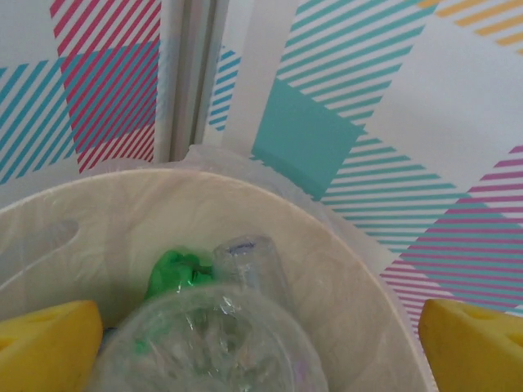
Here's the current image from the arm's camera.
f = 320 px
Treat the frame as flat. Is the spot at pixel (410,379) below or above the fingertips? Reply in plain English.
In the frame, the spot at pixel (410,379) is below the fingertips.
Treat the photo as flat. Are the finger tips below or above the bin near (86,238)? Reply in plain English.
In the photo, the finger tips are below the bin near (86,238).
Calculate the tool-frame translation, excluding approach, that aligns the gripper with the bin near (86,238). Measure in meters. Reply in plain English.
You'd move 0.124 meters left and 0.056 meters down.
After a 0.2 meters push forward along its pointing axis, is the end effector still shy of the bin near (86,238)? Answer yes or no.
No
